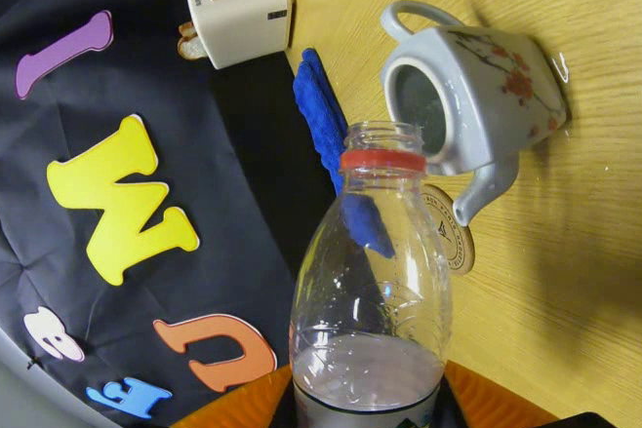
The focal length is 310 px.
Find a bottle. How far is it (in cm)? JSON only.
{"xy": [372, 307], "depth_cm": 8.9}
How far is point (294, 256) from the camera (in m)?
0.643
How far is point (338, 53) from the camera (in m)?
0.320
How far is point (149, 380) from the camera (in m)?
0.649
